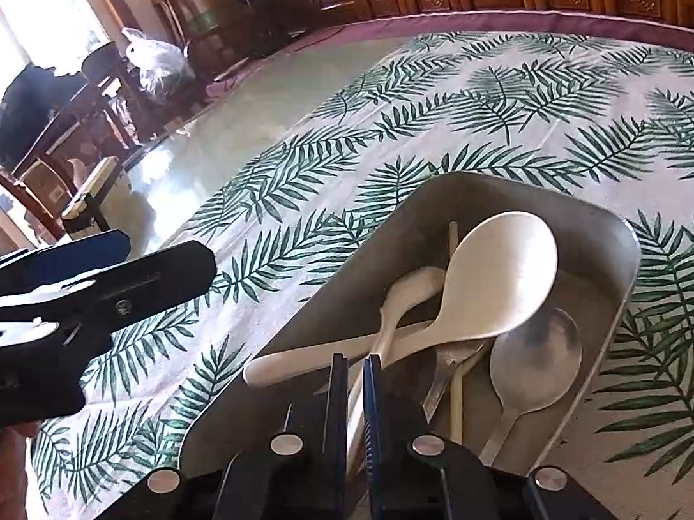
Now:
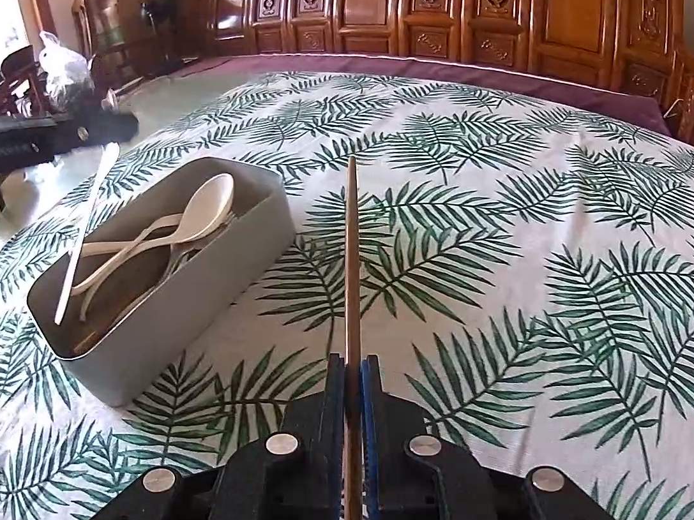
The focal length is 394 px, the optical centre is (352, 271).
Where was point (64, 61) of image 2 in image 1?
[155, 53]
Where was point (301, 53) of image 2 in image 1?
[424, 14]
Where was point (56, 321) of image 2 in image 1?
hidden
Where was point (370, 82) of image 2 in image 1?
[564, 43]
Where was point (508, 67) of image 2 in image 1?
[657, 19]
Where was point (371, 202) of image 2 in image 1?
[685, 239]
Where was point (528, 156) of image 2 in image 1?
out of view
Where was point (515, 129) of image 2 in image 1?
out of view
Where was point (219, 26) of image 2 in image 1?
out of view
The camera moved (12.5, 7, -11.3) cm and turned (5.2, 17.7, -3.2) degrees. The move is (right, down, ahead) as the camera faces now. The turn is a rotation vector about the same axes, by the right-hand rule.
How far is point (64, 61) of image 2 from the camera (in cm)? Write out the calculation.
Same point in image 1: (155, 53)
Lens distortion: too large to triangulate
Depth ~ 133.5 cm
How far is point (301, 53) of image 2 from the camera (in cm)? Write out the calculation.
Same point in image 1: (424, 14)
Lens distortion: too large to triangulate
Depth ~ 134.4 cm
